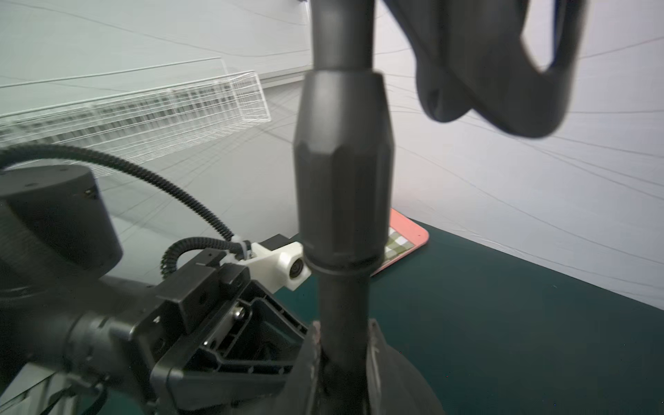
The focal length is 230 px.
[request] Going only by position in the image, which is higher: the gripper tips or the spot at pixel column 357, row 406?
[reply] The gripper tips are higher in the image.
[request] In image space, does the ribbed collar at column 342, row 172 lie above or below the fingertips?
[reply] In the 2D image, the ribbed collar at column 342, row 172 is above the fingertips.
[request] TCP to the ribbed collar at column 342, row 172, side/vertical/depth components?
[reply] Seen from the gripper's frame, the fingertips reach the ribbed collar at column 342, row 172 by moving 0.1 cm to the right, 7.0 cm up and 1.2 cm back.
